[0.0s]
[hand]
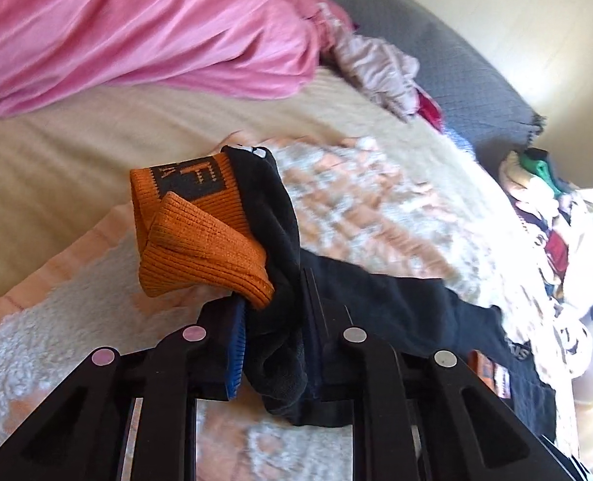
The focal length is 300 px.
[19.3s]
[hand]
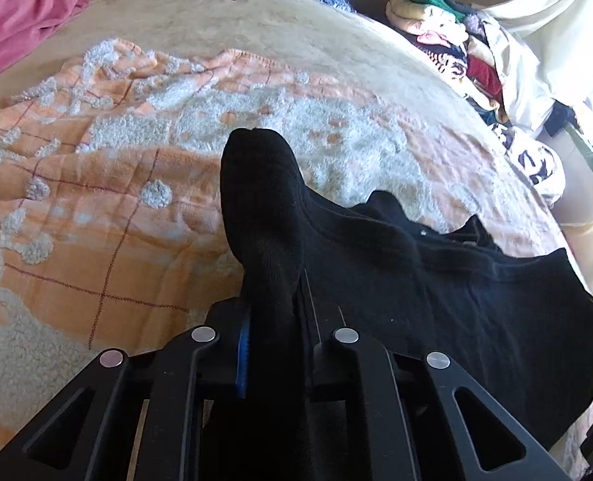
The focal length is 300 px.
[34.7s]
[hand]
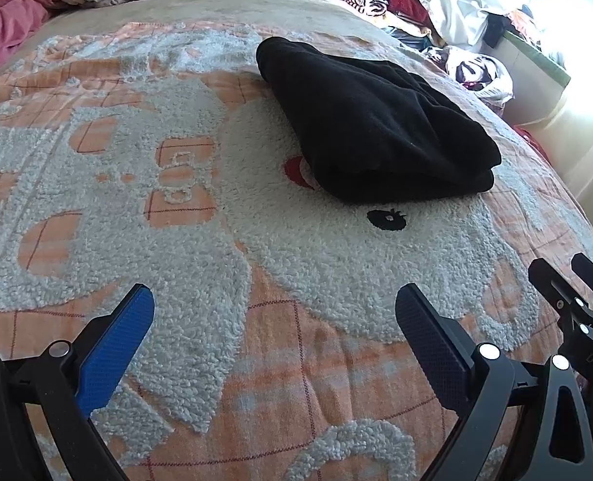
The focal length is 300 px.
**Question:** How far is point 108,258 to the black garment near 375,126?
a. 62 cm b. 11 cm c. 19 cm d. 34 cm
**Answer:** c. 19 cm

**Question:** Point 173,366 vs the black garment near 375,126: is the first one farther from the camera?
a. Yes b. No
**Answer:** b. No

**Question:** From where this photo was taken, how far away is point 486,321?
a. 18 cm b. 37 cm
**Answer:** a. 18 cm

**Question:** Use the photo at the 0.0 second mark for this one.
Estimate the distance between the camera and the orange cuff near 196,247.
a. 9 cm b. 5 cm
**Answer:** a. 9 cm

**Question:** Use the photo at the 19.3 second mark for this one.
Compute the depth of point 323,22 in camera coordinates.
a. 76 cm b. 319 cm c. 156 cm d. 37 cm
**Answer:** a. 76 cm

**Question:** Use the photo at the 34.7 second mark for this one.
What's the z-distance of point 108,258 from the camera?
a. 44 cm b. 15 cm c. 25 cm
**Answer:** b. 15 cm

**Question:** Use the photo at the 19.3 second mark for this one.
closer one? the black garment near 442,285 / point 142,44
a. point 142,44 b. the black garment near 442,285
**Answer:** b. the black garment near 442,285

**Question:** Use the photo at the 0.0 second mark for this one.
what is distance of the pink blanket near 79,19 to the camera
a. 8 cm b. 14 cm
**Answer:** b. 14 cm

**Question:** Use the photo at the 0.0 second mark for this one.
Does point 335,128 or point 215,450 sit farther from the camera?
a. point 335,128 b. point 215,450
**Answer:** a. point 335,128

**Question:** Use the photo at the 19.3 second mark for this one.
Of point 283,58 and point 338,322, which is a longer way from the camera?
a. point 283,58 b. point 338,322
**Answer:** a. point 283,58

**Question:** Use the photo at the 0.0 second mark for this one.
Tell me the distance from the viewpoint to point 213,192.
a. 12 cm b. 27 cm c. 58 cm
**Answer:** a. 12 cm

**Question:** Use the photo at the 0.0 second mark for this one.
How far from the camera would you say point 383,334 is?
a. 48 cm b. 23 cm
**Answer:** b. 23 cm

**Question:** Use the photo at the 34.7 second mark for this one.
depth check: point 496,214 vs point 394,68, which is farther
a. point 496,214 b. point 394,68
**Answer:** b. point 394,68

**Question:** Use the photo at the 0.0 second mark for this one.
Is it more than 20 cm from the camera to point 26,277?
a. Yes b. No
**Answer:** b. No

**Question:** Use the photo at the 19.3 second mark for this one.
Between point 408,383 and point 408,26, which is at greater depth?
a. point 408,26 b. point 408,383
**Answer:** a. point 408,26

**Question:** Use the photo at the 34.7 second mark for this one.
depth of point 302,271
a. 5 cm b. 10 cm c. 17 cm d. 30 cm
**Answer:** c. 17 cm

